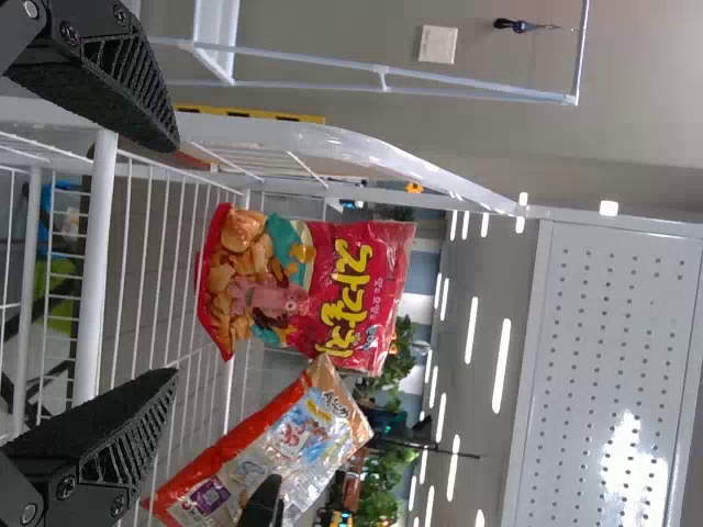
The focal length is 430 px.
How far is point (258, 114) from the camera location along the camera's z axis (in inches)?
60.67

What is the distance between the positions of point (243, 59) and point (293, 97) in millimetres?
226

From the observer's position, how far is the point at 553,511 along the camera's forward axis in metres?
0.489

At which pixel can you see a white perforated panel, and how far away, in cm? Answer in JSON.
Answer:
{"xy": [604, 372], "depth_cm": 47.8}

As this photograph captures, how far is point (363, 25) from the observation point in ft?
4.913

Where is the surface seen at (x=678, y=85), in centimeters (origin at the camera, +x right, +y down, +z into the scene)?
(105.6, -56.2, 137.7)

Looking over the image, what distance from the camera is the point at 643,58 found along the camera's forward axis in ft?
4.554

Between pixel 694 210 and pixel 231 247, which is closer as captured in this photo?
pixel 231 247

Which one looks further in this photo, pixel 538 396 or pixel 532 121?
pixel 532 121

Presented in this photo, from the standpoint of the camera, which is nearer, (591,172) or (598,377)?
(598,377)

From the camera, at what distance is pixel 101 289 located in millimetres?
261

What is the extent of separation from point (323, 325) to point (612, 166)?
4.675 ft

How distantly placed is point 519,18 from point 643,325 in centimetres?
132.2

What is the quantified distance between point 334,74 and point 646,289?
4.214ft

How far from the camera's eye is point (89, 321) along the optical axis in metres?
0.258

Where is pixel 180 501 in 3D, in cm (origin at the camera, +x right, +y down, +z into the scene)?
(-15.4, 22.0, 38.8)

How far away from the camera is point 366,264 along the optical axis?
442 mm

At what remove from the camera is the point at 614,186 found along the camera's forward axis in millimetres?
1744
